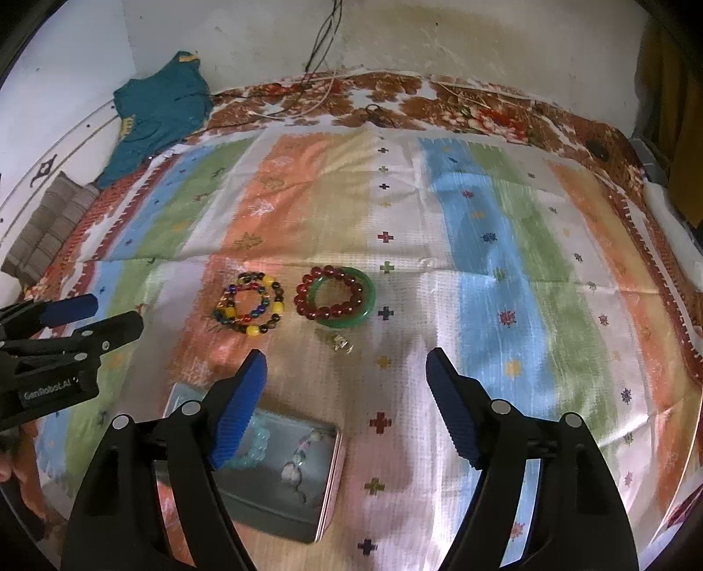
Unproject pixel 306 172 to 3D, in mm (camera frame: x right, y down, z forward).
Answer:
(-77, -201, 438)

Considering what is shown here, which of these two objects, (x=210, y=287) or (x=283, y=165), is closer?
(x=210, y=287)

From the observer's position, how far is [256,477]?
0.185 meters

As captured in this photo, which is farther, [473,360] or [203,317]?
[203,317]

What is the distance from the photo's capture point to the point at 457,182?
1.342ft

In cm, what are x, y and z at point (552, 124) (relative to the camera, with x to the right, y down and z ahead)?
(63.0, -51.0, 54.9)

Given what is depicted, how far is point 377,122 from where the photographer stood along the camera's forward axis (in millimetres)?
568

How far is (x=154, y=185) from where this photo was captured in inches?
18.78

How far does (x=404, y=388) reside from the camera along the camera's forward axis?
0.752ft

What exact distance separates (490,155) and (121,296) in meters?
0.737

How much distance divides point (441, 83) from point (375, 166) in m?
0.515

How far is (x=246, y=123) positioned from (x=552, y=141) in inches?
34.42

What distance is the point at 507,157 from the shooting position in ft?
1.572

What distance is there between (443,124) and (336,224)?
18.24 inches

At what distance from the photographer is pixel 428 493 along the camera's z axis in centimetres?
16.8

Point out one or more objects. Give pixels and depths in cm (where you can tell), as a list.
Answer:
- teal garment (157, 109): 58.7 cm
- open metal tin (286, 492): 17.8 cm
- light blue bracelet (258, 443)
- red bead bracelet (326, 291)
- small clear trinket (339, 342)
- multicoloured bead bracelet (249, 304)

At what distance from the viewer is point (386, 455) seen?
193 millimetres

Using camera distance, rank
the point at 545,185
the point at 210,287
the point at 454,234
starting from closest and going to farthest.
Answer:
the point at 210,287 < the point at 454,234 < the point at 545,185
